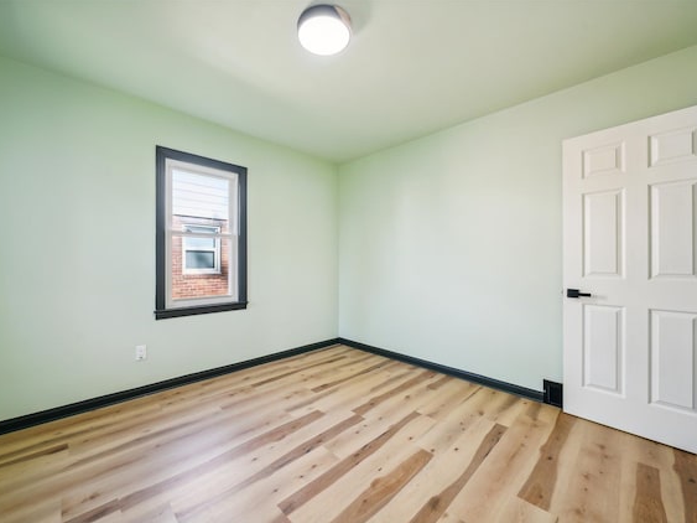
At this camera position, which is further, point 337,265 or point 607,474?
point 337,265

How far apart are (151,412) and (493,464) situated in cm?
253

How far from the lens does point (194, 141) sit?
112 inches

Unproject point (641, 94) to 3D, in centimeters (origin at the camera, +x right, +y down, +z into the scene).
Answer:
(214, -123, 227)

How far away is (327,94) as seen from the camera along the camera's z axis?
2503 millimetres

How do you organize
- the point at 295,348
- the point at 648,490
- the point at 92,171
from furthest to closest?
the point at 295,348 → the point at 92,171 → the point at 648,490

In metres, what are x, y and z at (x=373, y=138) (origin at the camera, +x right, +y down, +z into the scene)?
(0.27, -1.46, 3.43)

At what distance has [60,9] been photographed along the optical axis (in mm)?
1557

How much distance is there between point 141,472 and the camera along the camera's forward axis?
160 cm

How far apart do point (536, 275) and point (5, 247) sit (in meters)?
4.19

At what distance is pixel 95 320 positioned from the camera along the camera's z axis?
2.25 metres

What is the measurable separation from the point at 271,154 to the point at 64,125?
6.24 ft

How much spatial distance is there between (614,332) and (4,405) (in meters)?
4.45

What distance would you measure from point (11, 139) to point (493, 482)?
153 inches

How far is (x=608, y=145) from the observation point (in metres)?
2.30

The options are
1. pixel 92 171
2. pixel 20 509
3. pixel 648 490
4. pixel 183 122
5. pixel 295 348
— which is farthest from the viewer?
pixel 295 348

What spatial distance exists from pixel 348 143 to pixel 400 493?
337 cm

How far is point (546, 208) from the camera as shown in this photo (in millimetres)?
2632

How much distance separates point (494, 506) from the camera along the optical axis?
1507mm

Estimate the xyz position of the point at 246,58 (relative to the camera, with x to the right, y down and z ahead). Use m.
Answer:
(-0.74, -1.46, 2.03)

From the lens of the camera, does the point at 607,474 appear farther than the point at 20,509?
Yes

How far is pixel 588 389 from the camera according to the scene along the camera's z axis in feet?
7.68

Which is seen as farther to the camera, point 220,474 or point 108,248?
point 108,248
